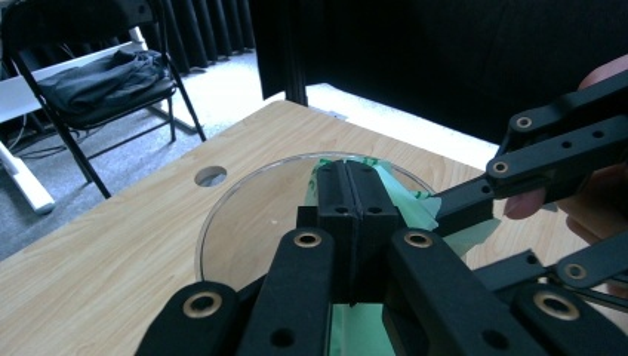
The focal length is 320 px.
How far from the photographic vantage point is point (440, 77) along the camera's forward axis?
125.9 centimetres

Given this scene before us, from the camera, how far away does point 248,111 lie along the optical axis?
183.5 centimetres

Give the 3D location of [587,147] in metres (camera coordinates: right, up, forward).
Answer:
(0.098, 0.011, 0.115)

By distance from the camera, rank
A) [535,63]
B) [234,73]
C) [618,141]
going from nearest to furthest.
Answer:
[618,141], [535,63], [234,73]

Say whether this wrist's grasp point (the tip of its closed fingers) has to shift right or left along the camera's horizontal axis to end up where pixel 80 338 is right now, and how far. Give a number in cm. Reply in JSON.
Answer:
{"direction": "left", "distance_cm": 24.1}

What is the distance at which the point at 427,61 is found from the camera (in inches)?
49.56

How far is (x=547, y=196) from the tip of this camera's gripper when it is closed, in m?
0.097

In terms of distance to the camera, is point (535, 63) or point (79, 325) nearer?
point (79, 325)

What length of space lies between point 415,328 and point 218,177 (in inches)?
18.30

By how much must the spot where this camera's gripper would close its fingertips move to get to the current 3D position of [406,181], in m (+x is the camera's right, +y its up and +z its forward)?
(0.059, 0.005, 0.125)

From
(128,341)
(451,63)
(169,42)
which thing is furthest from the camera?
(169,42)

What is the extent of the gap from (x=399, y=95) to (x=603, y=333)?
4.826 feet

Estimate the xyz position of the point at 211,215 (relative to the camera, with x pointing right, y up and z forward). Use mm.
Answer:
(-71, -26, 221)

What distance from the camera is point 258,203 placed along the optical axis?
10.17 inches

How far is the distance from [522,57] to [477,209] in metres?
1.172

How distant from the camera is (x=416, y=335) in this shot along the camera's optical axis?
2.65 inches

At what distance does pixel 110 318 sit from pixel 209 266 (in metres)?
0.216

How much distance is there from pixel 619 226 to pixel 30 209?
1.760 meters

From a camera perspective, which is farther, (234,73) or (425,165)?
(234,73)

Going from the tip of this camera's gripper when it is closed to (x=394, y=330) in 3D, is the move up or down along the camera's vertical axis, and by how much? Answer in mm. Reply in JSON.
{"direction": "down", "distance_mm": 28}

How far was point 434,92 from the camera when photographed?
1308 mm

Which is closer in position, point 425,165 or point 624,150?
point 624,150

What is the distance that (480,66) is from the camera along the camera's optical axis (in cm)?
113.9

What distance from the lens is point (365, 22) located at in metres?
1.341

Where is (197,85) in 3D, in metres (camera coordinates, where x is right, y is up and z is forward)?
(-0.767, 0.615, 2.115)

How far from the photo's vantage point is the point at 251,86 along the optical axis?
2071 millimetres

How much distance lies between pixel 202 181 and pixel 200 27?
2.053 metres
